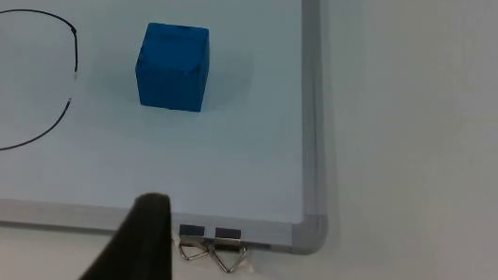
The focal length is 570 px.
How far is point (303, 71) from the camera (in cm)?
48.6
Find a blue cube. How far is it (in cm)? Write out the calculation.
Position in the image: (172, 67)
Edge pixels: (167, 108), (176, 26)
Span in pixels = √((176 − 167)² + (108 − 26)²) = 82 px
True span ≈ 6.6 cm
Distance from the camera = focal length × true span ÷ span in pixels = 570 × 6.6 ÷ 82 = 45.9 cm
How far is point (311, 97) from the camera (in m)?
0.469
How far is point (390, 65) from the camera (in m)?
0.493
